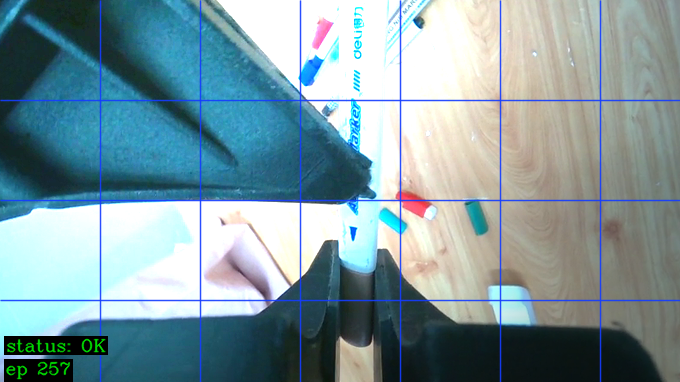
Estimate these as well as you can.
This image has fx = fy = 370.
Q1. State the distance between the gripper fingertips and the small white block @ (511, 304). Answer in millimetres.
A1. 225 mm

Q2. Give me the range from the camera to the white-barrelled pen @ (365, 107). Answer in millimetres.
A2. 98 mm

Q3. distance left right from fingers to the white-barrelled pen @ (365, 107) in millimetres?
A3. 2 mm right

